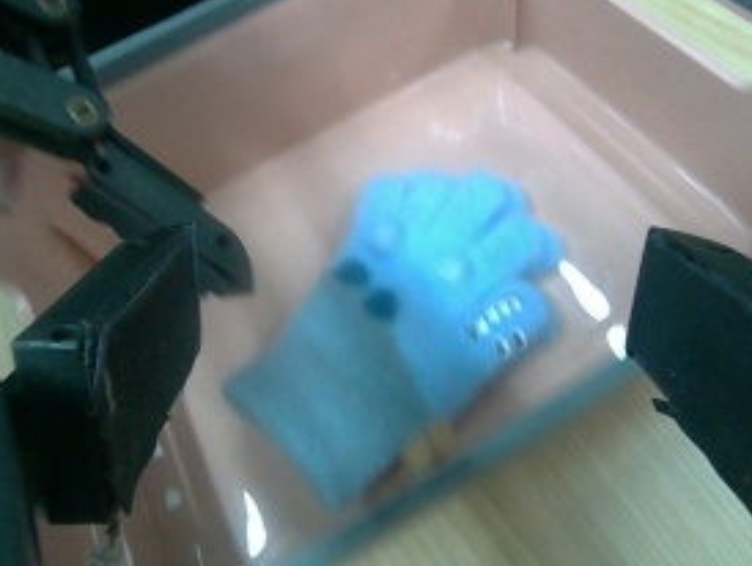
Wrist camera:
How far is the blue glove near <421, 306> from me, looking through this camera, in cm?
I'd estimate 22.3 centimeters.
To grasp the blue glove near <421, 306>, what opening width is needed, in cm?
Approximately 7.9 centimeters.
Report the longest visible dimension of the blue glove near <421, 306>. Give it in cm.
Around 13.2 centimeters, longest side.
